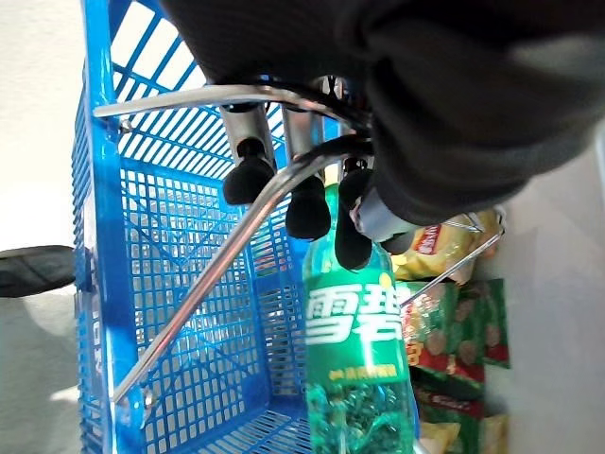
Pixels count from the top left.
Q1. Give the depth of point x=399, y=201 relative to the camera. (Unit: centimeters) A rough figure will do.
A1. 8 cm.

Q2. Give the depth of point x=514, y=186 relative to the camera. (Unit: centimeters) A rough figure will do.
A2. 6 cm.

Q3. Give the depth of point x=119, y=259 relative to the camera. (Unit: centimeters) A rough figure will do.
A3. 17 cm.

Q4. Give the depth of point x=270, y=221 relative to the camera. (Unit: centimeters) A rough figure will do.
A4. 47 cm.

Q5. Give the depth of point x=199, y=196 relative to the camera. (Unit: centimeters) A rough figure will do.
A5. 43 cm.

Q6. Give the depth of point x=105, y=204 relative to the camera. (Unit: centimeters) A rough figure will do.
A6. 17 cm.

